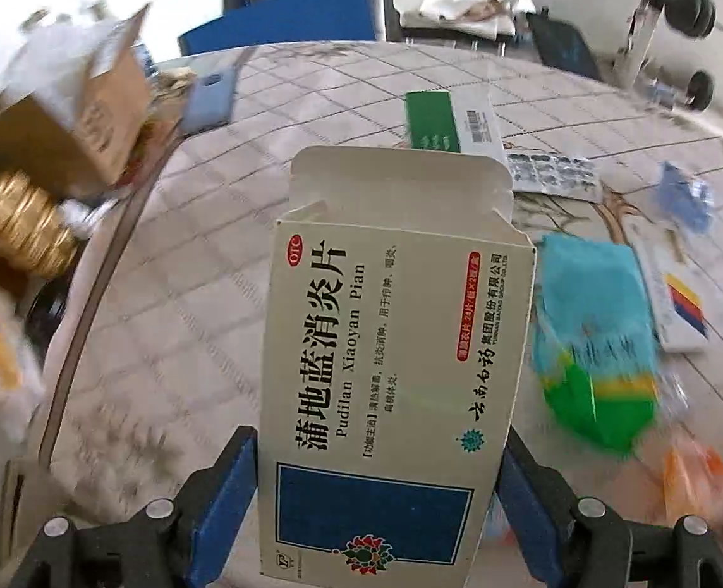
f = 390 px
more remote of point (306, 124) and point (403, 551): point (306, 124)
more remote of point (148, 330) and point (372, 473): point (148, 330)
more remote of point (449, 84) and point (375, 448): point (449, 84)
Distance (point (372, 473), point (306, 124)) (centimetres): 40.2
point (98, 155) camera depth (centimetres): 33.8
range point (403, 551) to point (98, 155) (centimetres): 45.3
